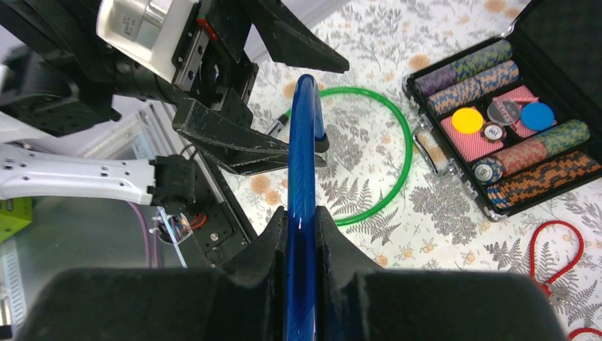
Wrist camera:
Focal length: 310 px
Input: Less than 1000 mm from the camera: is that where point (141, 195) is? Write 1 for yes and 0 for no.
Output: 1
Input: Less than 200 mm from the camera: is that where point (510, 205) is? Write 1 for yes and 0 for no.
Output: 0
Input: Less than 780 mm from the camera: is that where point (587, 83) is? Write 1 for yes and 0 for no.
Output: 1
